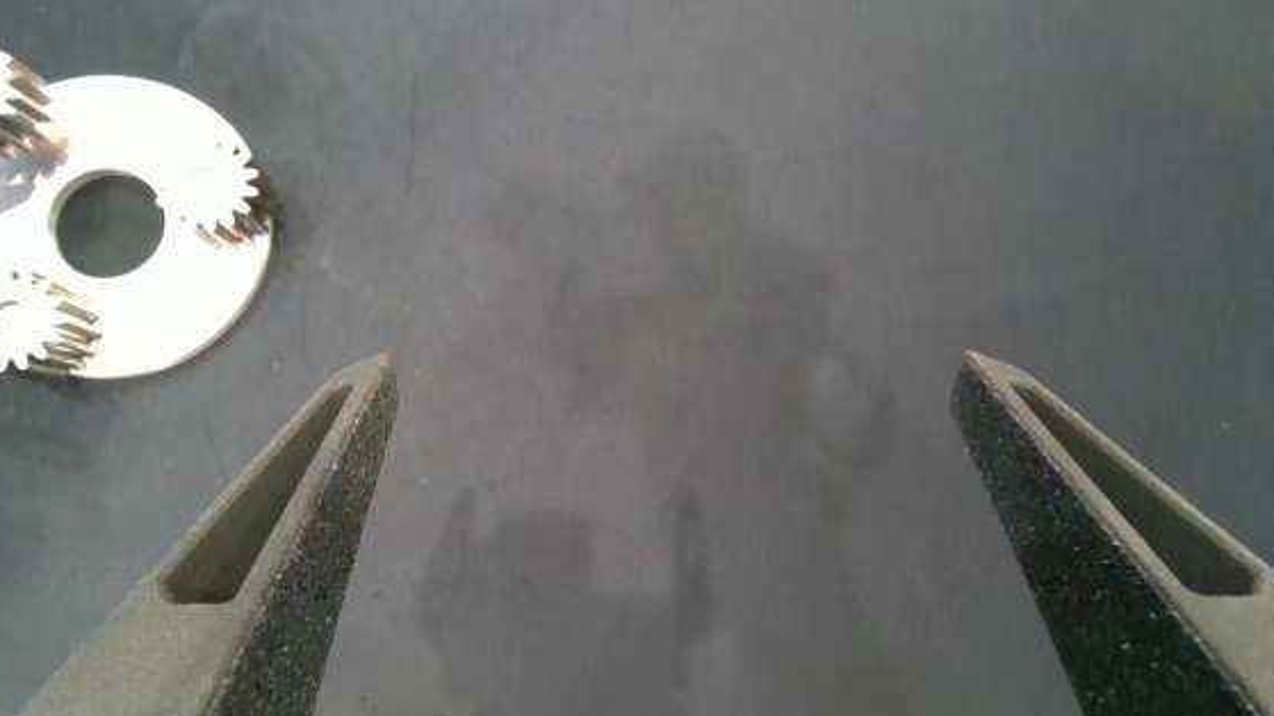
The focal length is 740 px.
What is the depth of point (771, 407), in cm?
35.4
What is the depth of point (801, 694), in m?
0.339
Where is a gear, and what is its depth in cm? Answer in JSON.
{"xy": [28, 320], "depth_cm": 31.4}
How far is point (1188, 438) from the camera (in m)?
0.373
